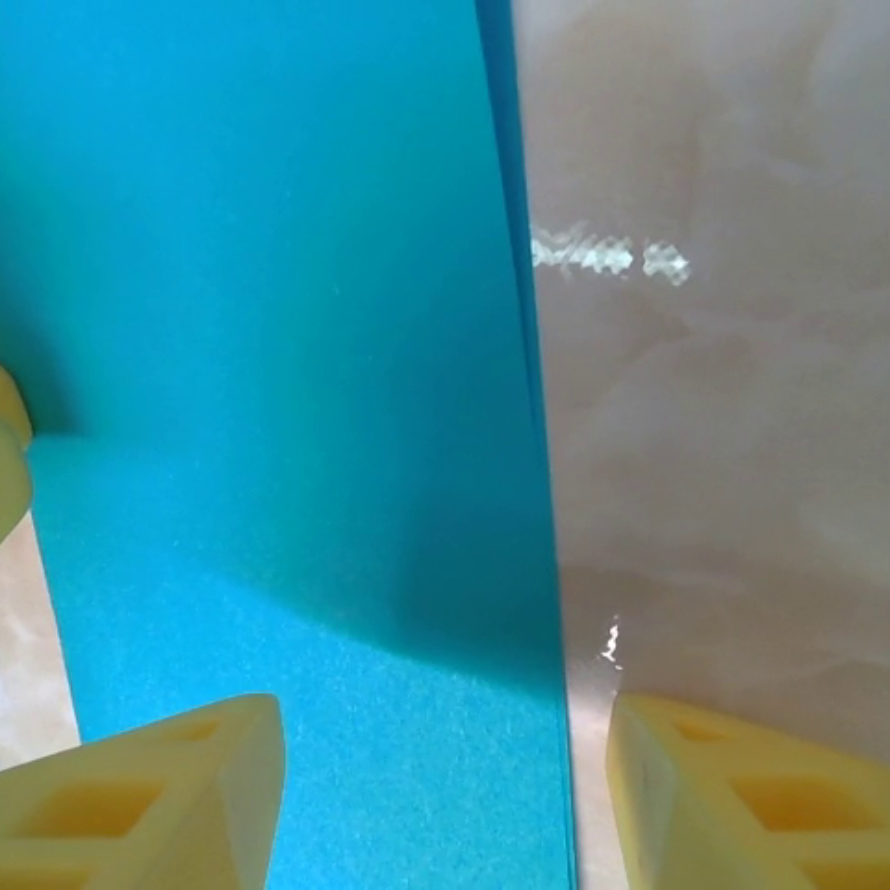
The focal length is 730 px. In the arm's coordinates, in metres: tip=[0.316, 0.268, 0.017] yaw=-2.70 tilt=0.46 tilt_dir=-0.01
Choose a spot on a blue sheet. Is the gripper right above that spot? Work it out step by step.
Blue sheet: at (223, 214)
Where the gripper would land: (475, 691)
Error right in the image ≈ -0.035 m
Error up in the image ≈ 0.064 m
Image right, in the arm's axes = (cos(yaw), sin(yaw)) = (cos(-2.70), sin(-2.70)) = (-0.904, -0.427)
Image up, in the arm's axes = (-sin(yaw), cos(yaw)) = (0.427, -0.904)
Move = error right · image right + error up · image up = -0.035 · (-0.904, -0.427) + 0.064 · (0.427, -0.904) = (0.059, -0.043) m
New position = tip + move = (0.316, 0.268) + (0.059, -0.043) = (0.375, 0.225) m
Distance to move = √(0.059² + (-0.043)²) = 0.073 m
Lined up (within 0.02 m)? 0.073 ≥ 0.02, so no
